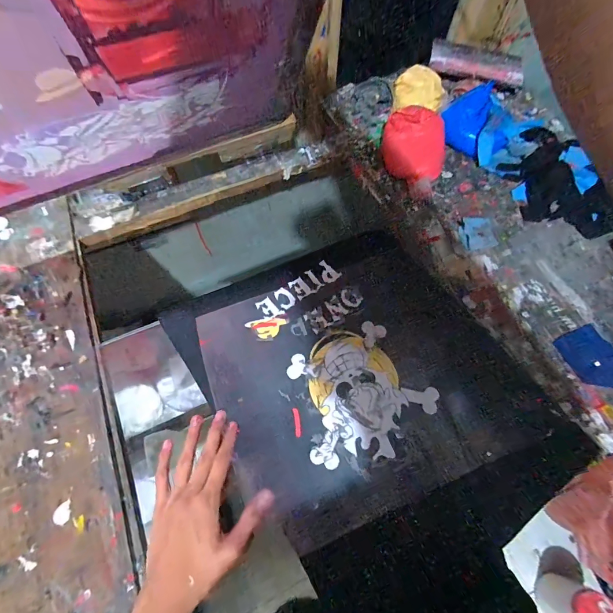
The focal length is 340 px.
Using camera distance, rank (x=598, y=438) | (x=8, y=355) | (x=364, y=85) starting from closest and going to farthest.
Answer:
(x=598, y=438) → (x=8, y=355) → (x=364, y=85)

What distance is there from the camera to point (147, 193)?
0.566 m

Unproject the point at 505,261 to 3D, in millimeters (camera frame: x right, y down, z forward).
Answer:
(307, -69, 517)

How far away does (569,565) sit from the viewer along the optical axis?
786 millimetres

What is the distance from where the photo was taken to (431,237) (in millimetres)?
536

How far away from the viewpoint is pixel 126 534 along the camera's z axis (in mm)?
375

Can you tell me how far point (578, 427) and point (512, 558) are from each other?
0.675 meters

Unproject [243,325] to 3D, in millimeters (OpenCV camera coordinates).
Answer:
(-89, 27, 472)

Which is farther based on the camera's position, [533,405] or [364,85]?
[364,85]

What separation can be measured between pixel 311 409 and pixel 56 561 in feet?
1.045

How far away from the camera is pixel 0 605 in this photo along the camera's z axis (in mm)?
347

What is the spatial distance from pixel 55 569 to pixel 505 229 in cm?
74.2

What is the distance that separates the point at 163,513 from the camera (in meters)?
0.348

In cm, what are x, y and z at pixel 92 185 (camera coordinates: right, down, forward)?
(-31.3, -17.7, 49.1)

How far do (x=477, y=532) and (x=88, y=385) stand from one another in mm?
513

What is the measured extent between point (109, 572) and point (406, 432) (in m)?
0.363

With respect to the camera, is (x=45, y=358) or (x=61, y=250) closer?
(x=45, y=358)

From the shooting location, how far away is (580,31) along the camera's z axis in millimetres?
261

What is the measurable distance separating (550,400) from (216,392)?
1.405 feet

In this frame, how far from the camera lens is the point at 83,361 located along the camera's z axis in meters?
0.456

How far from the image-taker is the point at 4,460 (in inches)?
15.76

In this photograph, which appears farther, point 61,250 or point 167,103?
point 61,250

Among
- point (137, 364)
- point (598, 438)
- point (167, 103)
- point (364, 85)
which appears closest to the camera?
point (167, 103)
